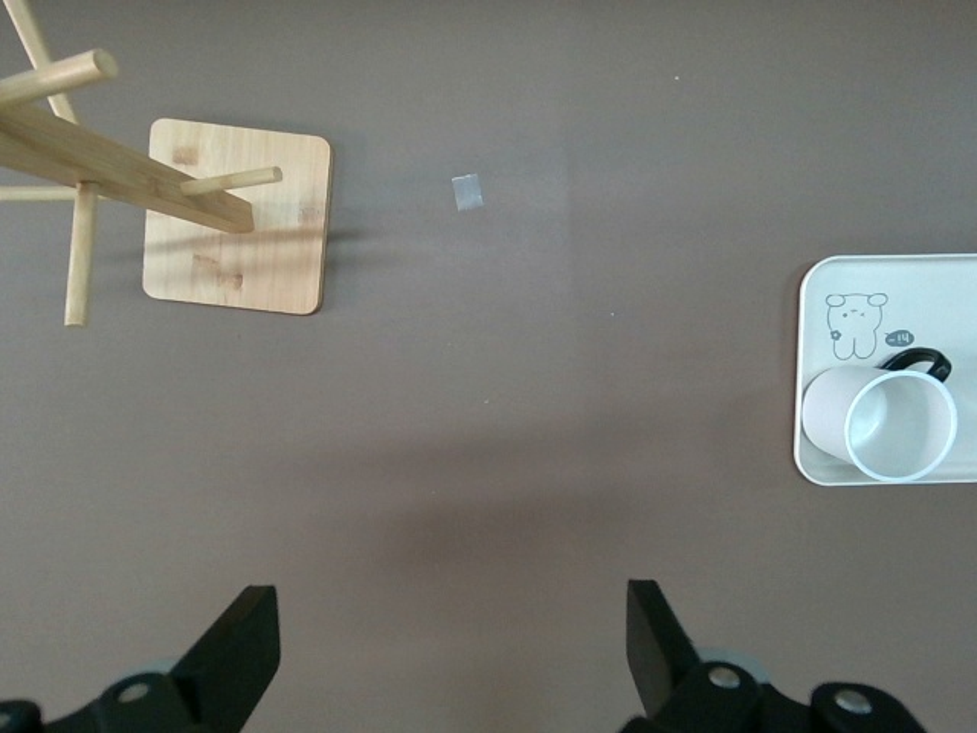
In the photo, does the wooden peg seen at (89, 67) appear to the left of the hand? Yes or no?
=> Yes
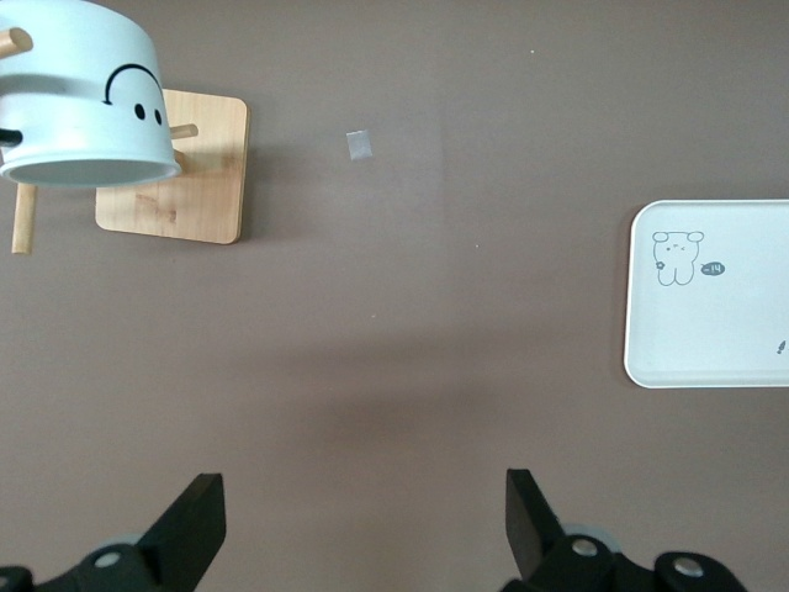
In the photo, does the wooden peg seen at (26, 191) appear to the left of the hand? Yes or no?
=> Yes
